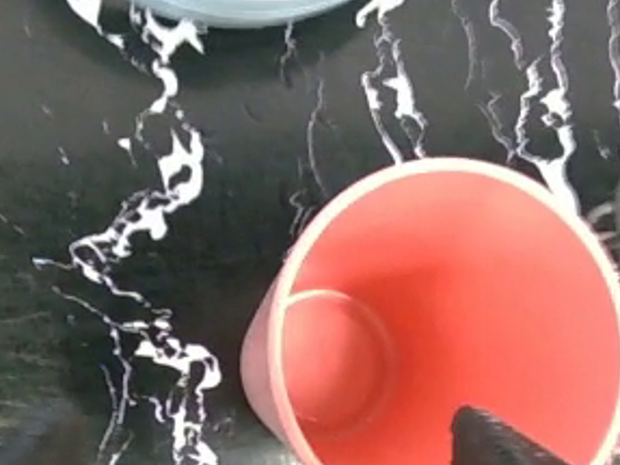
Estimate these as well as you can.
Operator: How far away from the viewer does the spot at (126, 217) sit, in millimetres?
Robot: 304
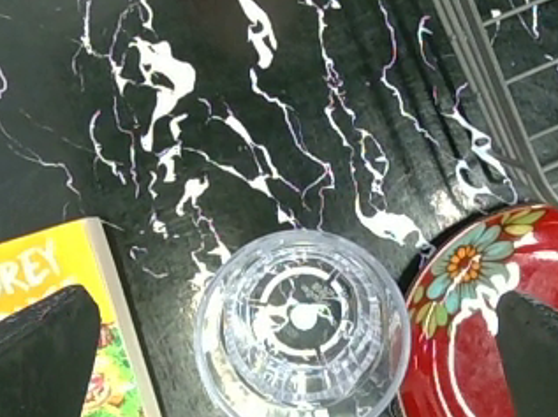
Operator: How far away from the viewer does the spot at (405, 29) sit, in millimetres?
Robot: 355
